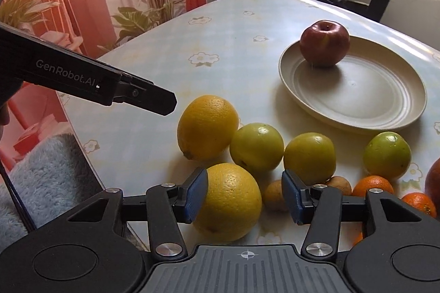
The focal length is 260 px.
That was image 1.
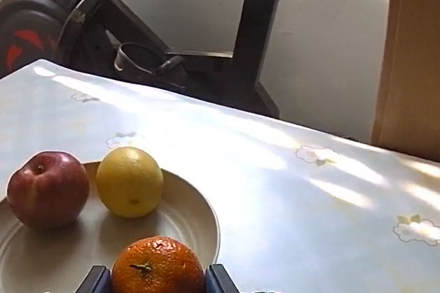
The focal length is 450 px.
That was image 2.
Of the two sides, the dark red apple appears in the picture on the left.
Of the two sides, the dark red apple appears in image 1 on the right.
